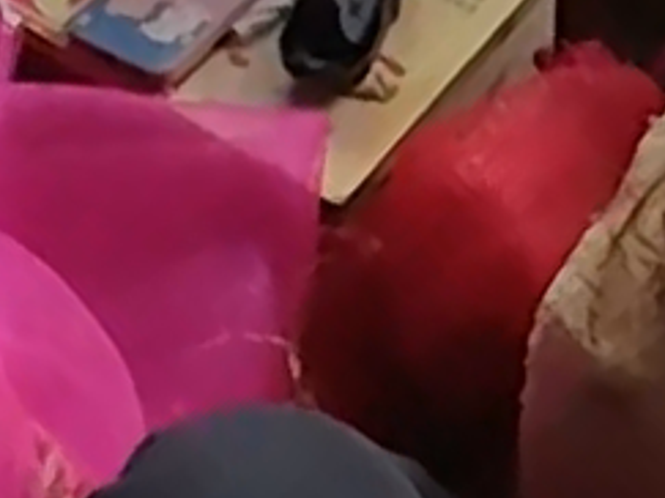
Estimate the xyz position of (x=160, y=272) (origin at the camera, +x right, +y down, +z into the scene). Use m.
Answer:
(-0.088, 0.012, 0.818)

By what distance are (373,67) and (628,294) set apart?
0.277m

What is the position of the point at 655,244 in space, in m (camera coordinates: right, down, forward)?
(0.129, -0.002, 0.641)

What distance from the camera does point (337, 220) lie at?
2.795 ft

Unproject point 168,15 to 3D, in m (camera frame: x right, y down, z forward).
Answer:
(-0.093, -0.132, 0.915)

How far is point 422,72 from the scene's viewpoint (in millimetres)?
897

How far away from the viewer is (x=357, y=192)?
0.858 m

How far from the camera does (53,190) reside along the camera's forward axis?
81.9 cm

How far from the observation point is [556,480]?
0.731 metres

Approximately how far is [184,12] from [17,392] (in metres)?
0.479

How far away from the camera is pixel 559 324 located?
0.666 m

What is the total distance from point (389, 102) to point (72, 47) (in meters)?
0.185

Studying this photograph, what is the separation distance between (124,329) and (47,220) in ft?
0.223

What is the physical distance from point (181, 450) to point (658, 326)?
0.278 meters

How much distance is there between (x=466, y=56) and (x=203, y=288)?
0.686 ft

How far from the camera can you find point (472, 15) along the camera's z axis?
2.988 feet

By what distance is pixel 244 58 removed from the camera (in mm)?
905

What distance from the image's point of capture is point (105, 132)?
32.33 inches
